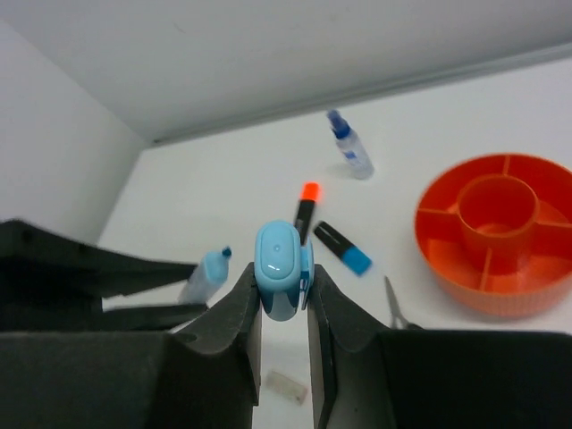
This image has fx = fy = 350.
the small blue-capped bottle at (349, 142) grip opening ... 3.0 centimeters
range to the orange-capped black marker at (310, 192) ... 55.2 centimeters
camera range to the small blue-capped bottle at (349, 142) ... 47.0 centimeters
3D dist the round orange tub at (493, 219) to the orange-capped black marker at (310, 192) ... 26.8 centimeters
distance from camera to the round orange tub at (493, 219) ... 35.2 centimeters
